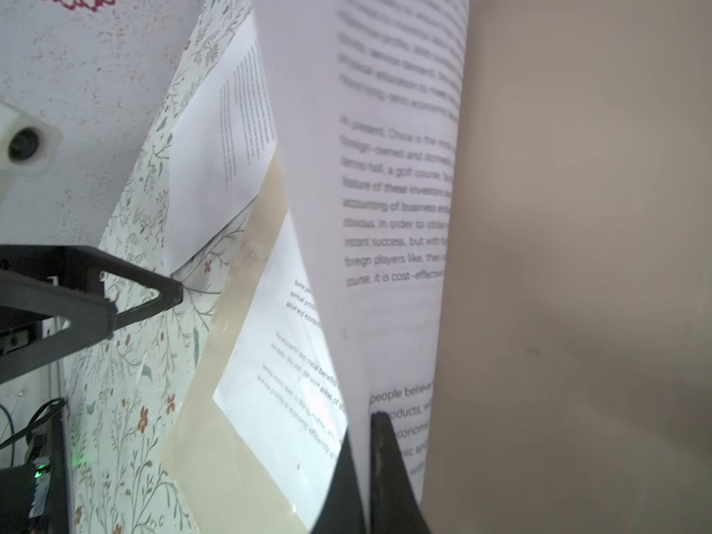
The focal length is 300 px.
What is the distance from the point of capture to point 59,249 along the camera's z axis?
0.215 meters

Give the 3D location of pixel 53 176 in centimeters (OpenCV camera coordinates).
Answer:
(-46.8, -13.2, 48.4)

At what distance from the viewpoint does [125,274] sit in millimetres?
227

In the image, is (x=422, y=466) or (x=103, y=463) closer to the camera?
(x=422, y=466)

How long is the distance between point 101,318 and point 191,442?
114 millimetres

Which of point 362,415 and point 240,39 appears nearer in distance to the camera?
point 362,415

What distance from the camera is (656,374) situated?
7.9cm

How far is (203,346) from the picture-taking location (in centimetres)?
23.3

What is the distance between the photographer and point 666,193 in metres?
0.084

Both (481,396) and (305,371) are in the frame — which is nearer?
(481,396)

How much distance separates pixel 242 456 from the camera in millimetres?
177

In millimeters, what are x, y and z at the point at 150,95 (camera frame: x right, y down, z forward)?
(-346, -273, 516)

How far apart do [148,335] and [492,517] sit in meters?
0.315

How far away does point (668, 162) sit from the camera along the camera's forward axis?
85 mm

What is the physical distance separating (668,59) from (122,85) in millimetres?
656

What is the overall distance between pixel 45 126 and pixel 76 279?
9.8 centimetres

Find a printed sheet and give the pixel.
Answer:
(390, 185)

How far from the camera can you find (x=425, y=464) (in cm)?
11.3
